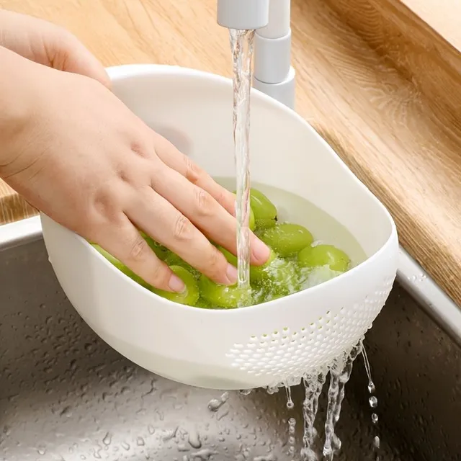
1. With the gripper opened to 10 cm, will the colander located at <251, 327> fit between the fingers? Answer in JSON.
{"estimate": false}
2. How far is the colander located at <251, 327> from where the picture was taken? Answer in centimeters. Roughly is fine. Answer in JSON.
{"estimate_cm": 65}
